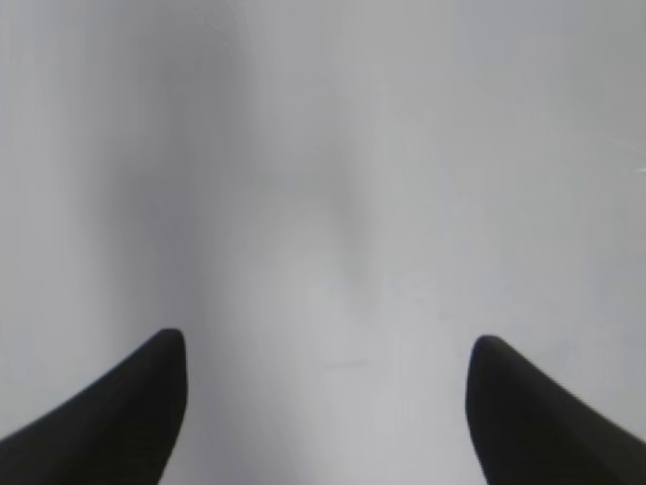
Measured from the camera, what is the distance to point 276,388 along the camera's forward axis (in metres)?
0.28

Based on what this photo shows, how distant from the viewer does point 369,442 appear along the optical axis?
27.5cm

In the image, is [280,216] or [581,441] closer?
[581,441]

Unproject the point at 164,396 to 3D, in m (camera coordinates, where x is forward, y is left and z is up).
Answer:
(0.103, 0.034, -0.035)

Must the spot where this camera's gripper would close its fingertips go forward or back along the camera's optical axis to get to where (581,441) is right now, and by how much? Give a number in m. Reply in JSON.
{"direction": "back", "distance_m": 0.043}

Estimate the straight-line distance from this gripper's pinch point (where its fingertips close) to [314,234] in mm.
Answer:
159

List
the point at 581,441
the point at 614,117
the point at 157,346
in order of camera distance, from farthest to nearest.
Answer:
the point at 614,117 > the point at 157,346 > the point at 581,441

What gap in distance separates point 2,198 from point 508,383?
29.8 cm

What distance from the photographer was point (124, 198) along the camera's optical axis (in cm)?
28.5

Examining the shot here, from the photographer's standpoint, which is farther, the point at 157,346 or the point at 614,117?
the point at 614,117

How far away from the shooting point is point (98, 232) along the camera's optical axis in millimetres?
286

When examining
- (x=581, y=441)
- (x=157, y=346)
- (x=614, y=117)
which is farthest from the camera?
(x=614, y=117)

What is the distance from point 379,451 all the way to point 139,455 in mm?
209

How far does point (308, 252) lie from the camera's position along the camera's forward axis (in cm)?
27.7

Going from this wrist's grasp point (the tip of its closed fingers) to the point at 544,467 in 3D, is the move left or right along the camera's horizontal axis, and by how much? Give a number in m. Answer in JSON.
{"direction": "right", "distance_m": 0.035}

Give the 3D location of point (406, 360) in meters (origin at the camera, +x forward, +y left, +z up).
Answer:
(0.273, -0.044, -0.072)

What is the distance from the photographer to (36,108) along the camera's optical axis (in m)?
0.29

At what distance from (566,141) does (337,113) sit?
12.3 cm

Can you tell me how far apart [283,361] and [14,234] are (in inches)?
6.77

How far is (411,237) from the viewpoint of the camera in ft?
0.89

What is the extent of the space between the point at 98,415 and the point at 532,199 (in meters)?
0.24

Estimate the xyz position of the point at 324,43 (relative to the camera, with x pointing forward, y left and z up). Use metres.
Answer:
(0.275, 0.001, 0.102)

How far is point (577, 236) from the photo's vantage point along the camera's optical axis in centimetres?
26.5

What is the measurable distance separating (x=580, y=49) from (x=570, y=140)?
0.160 feet

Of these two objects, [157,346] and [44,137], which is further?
[44,137]

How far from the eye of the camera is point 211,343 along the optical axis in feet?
0.93

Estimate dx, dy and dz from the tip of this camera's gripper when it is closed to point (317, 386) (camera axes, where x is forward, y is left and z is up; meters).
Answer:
(0.157, 0.007, -0.056)
